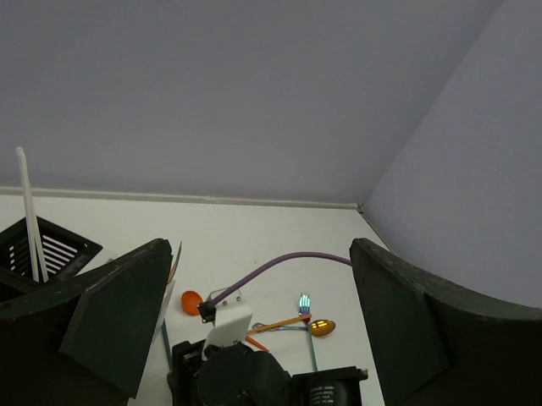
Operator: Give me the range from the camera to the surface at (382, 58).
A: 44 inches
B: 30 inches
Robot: B
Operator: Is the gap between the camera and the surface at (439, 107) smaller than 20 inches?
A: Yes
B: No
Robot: B
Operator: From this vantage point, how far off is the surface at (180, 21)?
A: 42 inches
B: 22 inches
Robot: B
